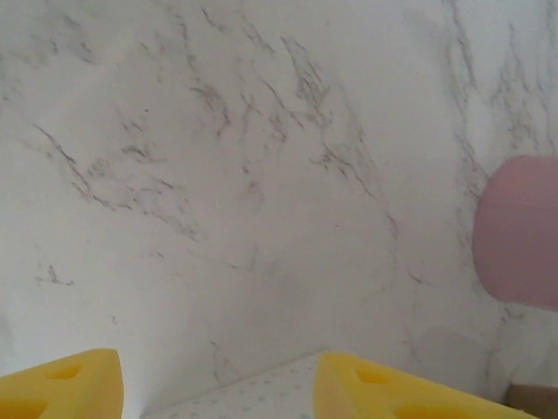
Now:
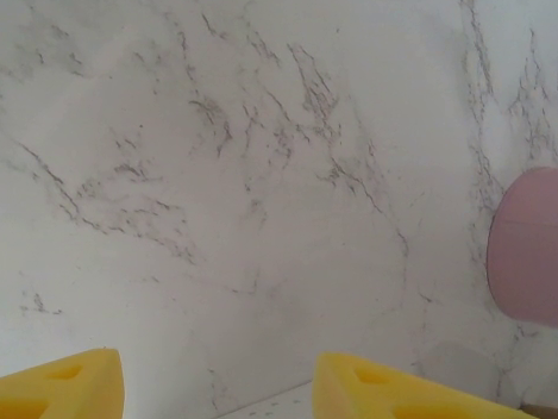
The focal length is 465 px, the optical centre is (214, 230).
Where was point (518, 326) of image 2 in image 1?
[504, 308]
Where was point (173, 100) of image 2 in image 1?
[175, 87]
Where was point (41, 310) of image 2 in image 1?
[54, 281]
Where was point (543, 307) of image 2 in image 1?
[526, 287]
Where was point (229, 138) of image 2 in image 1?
[227, 123]
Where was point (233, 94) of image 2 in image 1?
[231, 82]
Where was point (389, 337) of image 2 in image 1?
[381, 315]
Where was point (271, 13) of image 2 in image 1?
[266, 7]
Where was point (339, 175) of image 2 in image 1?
[331, 159]
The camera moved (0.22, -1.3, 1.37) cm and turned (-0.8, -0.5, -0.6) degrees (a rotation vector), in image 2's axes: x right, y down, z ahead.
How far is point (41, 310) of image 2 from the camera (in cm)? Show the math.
Match in image 1: (54, 281)
Lens distortion: small
Without the rotation = (54, 281) rotated by (0.8, 0.5, 0.6) degrees = (58, 273)
Shift in y = 273 - 310 = -37 px
Pixels from centre = 273 - 230 = 43 px
Depth = (focal length * move down - pixels from centre * move ahead) / shift = (465 * (-1.3) - 43 * 1.37) / (-37) = (-604.5 - 58.91) / (-37) = -663.41 / (-37) = 17.9 cm
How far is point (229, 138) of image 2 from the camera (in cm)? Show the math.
Match in image 1: (227, 123)
Lens distortion: small
Without the rotation = (227, 123) rotated by (0.8, 0.5, 0.6) degrees = (232, 116)
Shift in y = 116 - 138 = -22 px
Pixels from centre = 116 - 230 = -114 px
Depth = (focal length * move down - pixels from centre * move ahead) / shift = (465 * (-1.3) - (-114) * 1.37) / (-22) = (-604.5 - (-156.18)) / (-22) = -448.32 / (-22) = 20.4 cm
